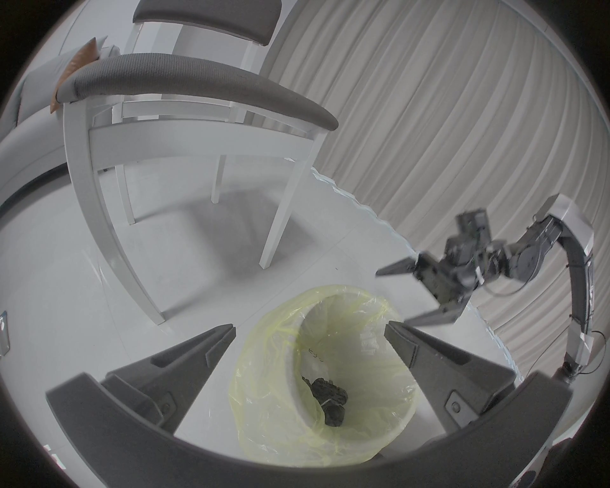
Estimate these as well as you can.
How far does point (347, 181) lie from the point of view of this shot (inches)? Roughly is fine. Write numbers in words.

Fifty-one inches.

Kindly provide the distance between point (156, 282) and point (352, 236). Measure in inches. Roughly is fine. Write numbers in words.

Thirty-four inches.

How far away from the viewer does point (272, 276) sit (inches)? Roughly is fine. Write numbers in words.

Twenty inches.

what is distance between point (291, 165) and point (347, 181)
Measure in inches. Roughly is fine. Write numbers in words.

Twenty inches.

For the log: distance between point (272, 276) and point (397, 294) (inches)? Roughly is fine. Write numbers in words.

Twenty-three inches.

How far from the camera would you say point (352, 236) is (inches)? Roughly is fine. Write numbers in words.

Thirty-five inches.

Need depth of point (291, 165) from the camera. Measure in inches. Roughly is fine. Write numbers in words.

Fifty-three inches.

